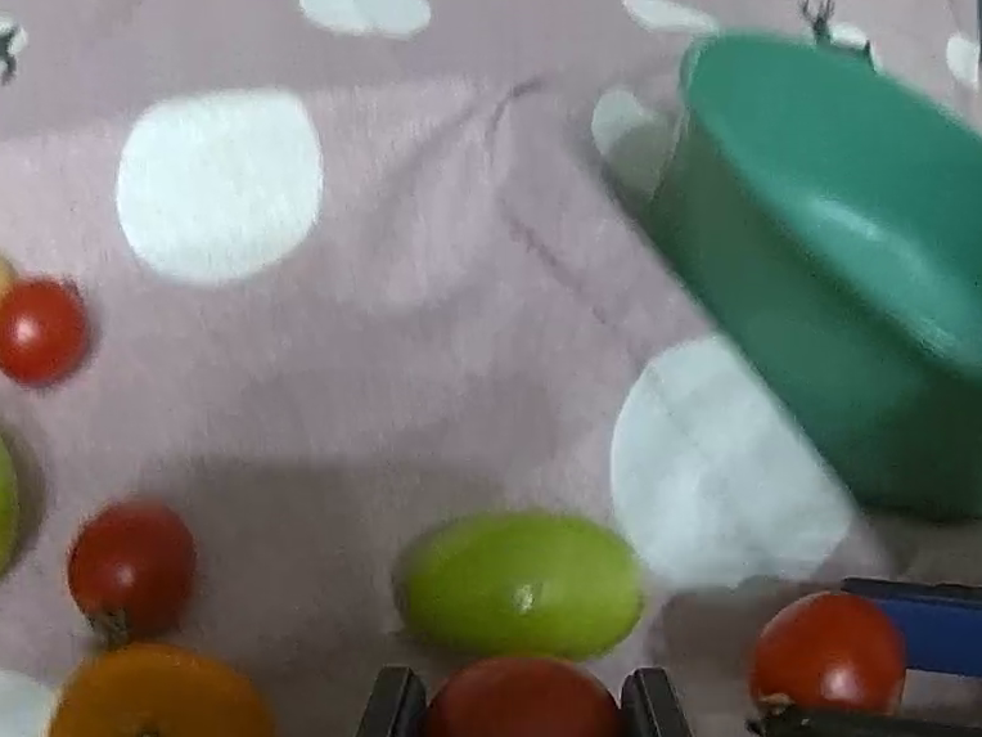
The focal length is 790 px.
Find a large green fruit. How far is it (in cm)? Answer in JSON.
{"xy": [549, 585], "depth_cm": 16.2}
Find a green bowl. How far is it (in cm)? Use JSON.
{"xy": [836, 301], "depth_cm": 18.1}
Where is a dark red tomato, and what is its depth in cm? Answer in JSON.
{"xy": [828, 650], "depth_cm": 12.8}
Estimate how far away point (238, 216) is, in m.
0.227
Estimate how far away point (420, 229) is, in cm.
23.9
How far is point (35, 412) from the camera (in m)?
0.178
